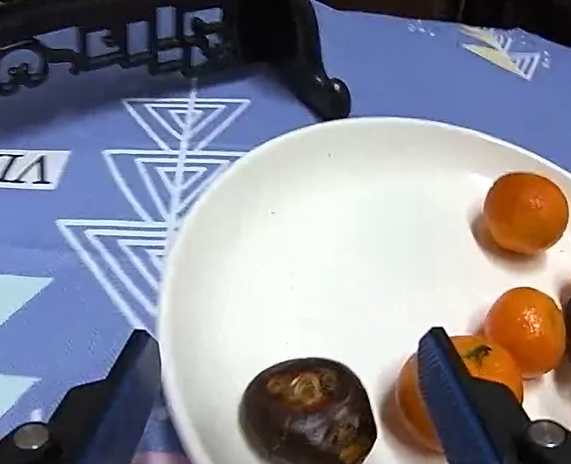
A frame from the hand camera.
Question: Tell me if the surface at (45,29) is nearer to the camera than 6 inches.
Answer: nope

Question: Please tell me the depth of the surface at (181,455) as seen from the camera. (in inches) Number only.
Answer: 6.5

Question: Checking: how far is the surface at (381,106) from my camera right now in inches? Number only.
Answer: 13.6

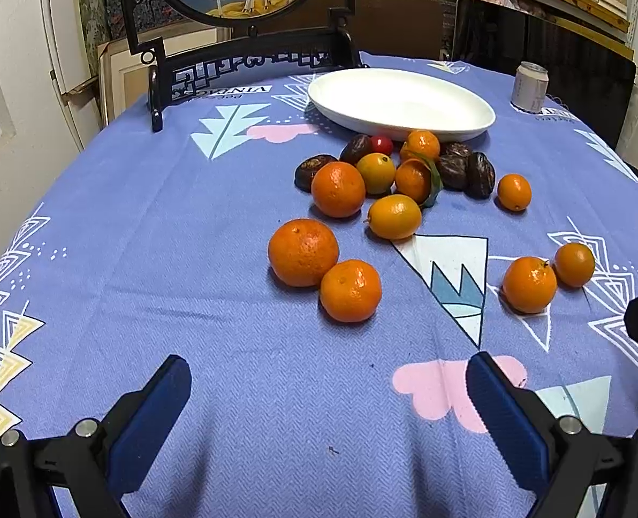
Question: Tell me if the surface at (305,248) is nearer to the camera than 5 inches.
Answer: nope

Question: Please tell me the depth of the surface at (566,222) as seen from the camera. (in inches) Number only.
Answer: 10.7

Question: Checking: how far is the surface at (374,345) from my camera right now in inches? Number only.
Answer: 7.6

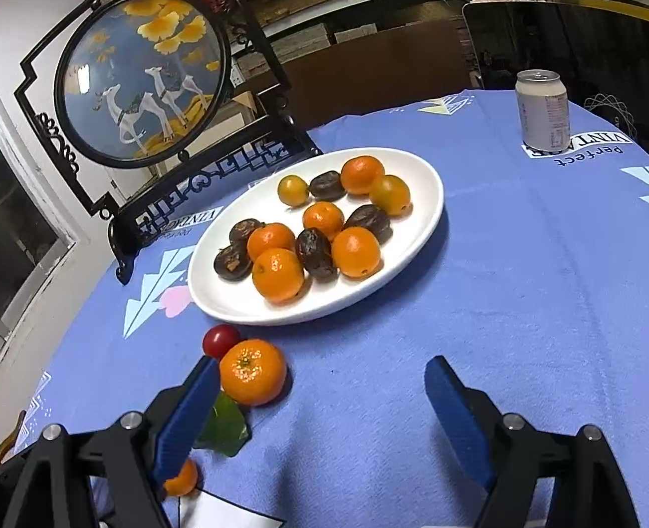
Question: Tell me if the surface at (319,121) is nearer to the camera than 70 inches.
Answer: yep

Question: Please tell me the depth of the surface at (114,90) as seen from the camera. (in inches) Number only.
Answer: 13.2

Question: Checking: how far is the surface at (274,65) from my camera right now in inches? Number only.
Answer: 15.5

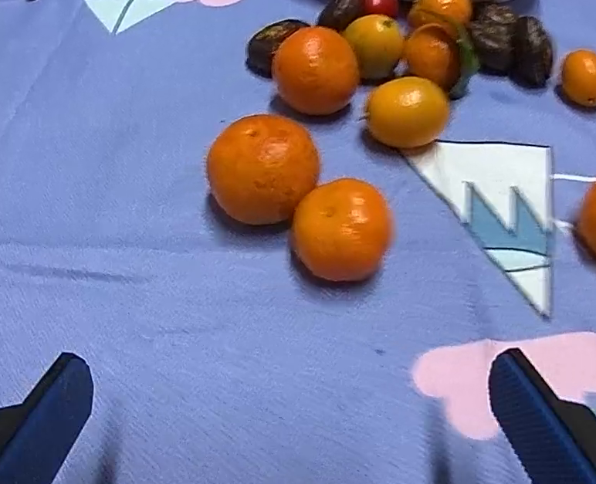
Question: Tell me if the surface at (59,306) is nearer to the camera than 10 inches.
Answer: yep

Question: Please tell me the depth of the surface at (42,11) as seen from the camera. (in inches) Number only.
Answer: 13.3

Question: Checking: how far is the surface at (212,79) from my camera right now in inches? Number only.
Answer: 10.3

